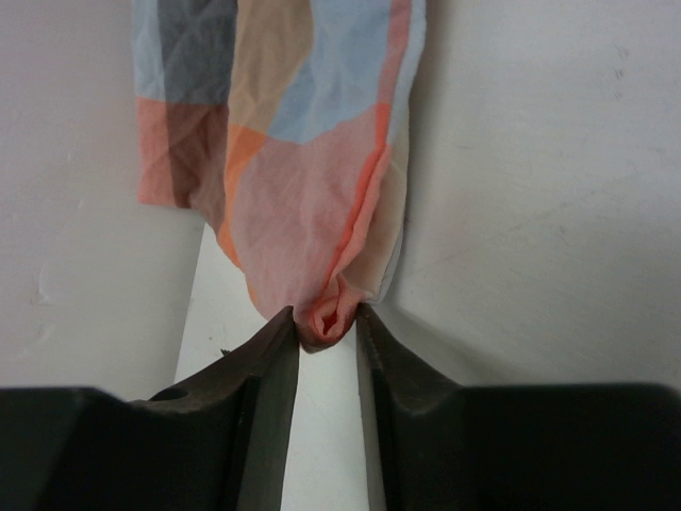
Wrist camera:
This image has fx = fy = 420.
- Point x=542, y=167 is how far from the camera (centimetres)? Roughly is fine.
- Maybe 12 cm.
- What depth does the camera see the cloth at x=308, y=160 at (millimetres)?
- 168 mm from the camera.
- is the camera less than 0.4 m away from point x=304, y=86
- Yes
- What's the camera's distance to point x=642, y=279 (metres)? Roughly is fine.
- It's about 0.10 m away.
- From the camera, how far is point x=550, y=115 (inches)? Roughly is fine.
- 5 in or so.
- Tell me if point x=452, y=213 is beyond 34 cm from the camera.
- No
